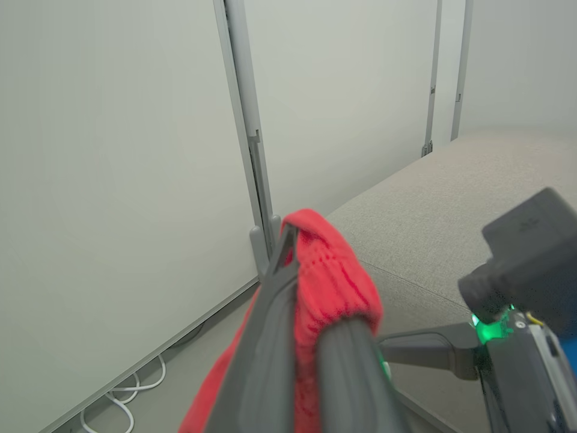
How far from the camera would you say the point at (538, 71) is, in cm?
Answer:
99.6 centimetres
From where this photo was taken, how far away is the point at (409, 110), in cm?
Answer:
125.8 centimetres
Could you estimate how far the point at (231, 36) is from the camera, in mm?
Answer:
661 millimetres
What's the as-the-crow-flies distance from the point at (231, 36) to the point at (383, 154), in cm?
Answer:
78.8 centimetres
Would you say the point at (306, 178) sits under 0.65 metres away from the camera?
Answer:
no
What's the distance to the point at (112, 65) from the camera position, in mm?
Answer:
515 millimetres
